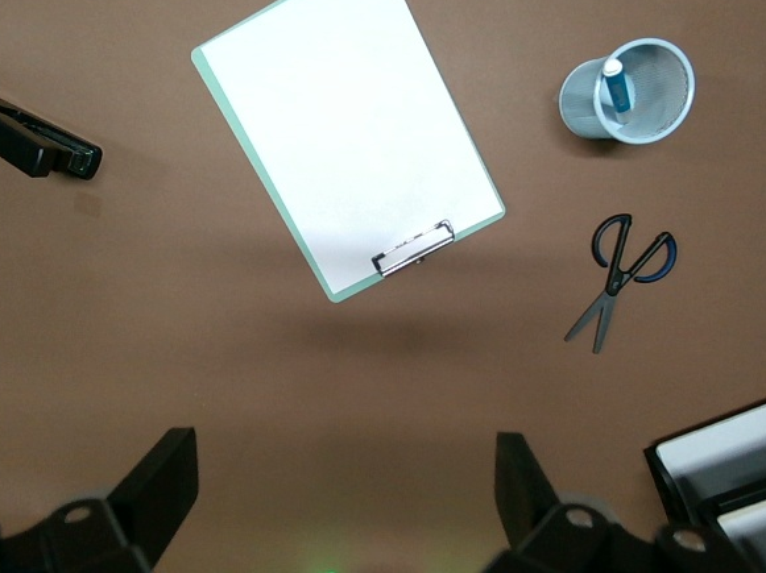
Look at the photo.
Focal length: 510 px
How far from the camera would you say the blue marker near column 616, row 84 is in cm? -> 45.3 centimetres
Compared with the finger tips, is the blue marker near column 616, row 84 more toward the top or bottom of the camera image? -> top
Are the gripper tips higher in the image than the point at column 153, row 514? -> yes
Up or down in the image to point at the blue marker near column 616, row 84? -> up
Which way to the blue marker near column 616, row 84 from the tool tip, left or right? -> right
